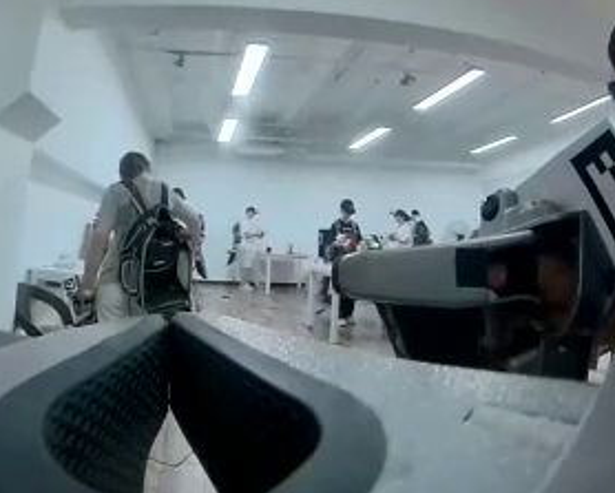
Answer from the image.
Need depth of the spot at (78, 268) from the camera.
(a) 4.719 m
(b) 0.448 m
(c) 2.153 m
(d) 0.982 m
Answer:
c
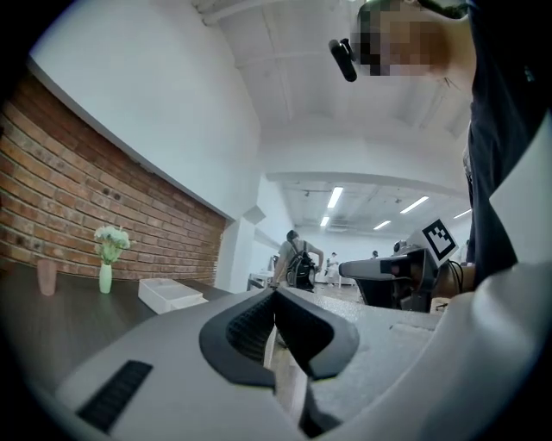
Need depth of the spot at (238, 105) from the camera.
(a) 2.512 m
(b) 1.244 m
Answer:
b
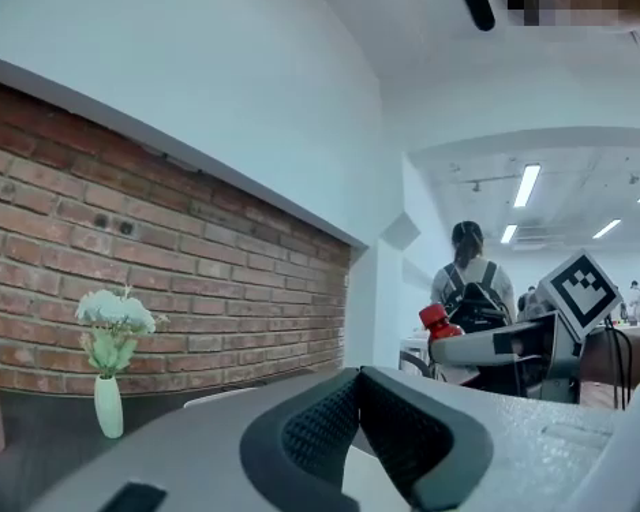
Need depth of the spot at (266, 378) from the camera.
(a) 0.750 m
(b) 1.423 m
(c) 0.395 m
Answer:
a
